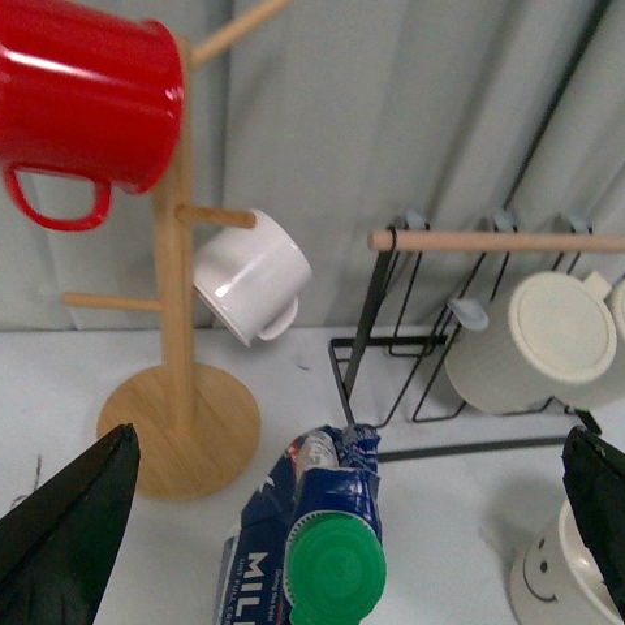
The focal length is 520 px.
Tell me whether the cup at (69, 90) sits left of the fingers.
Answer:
yes
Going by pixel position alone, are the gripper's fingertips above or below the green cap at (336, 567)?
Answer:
above
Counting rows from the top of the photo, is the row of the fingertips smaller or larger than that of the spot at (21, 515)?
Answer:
smaller
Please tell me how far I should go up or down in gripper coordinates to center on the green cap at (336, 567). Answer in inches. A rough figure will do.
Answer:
down 3 in
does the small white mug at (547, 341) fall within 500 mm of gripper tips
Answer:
yes
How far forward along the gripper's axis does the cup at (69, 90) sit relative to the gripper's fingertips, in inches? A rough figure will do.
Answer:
approx. 5 in
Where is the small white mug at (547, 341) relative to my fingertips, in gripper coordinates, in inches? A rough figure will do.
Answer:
right 6 in, then down 4 in, then forward 8 in
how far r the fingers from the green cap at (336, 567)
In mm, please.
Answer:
approx. 70 mm
